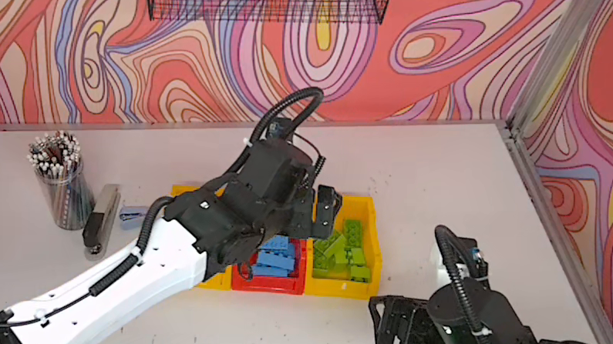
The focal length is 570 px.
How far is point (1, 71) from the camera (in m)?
1.174
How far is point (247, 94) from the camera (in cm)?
123.7
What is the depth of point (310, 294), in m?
0.946
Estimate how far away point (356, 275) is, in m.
0.956
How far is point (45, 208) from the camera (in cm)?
104.0
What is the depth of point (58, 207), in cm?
103.0
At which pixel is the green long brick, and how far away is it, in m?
(353, 230), 1.041 m
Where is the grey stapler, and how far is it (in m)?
(95, 229), 1.004 m
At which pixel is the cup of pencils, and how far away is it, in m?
(55, 159), 0.940 m
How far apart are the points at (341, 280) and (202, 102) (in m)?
0.508
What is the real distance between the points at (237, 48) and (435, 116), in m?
0.487
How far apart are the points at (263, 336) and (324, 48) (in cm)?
59.2
